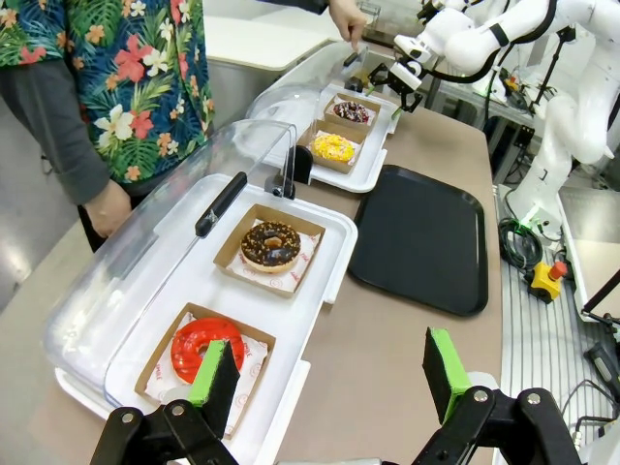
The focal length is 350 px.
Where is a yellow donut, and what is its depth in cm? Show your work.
Location: (332, 147)
Endpoints: (312, 144), (354, 151)
Size in the image = sqrt((354 - 312)**2 + (151 - 144)**2) = 43 px
Real size ~ 9.2 cm
Depth = focal length * real size / size in the image = 350 * 9.2 / 43 = 74.9 cm
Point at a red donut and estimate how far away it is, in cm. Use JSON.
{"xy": [192, 339], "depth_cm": 40.4}
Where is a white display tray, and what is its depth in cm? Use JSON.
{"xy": [197, 283], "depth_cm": 50.2}
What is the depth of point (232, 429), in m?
0.365
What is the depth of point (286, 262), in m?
0.518
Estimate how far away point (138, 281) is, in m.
0.314
